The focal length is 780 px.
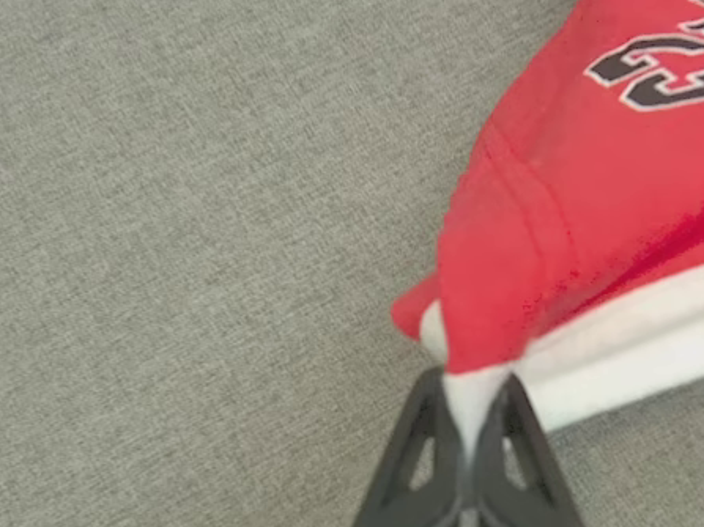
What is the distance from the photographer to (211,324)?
0.751 feet

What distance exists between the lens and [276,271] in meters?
0.23

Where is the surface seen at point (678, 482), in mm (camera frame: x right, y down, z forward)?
(92, 62, 205)

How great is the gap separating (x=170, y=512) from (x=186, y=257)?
74 millimetres

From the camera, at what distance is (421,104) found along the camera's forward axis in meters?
0.25

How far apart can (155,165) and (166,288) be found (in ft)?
0.13

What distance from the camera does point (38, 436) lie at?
22.3cm

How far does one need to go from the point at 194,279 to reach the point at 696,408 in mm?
152

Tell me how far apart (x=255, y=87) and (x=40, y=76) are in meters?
0.07

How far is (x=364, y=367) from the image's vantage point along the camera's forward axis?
0.725 ft

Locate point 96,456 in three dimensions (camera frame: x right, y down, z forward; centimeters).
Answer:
(-7.1, 5.4, 21.9)

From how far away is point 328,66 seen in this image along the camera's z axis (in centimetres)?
25.5

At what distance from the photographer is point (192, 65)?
25.9 centimetres

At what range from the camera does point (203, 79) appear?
0.844 feet
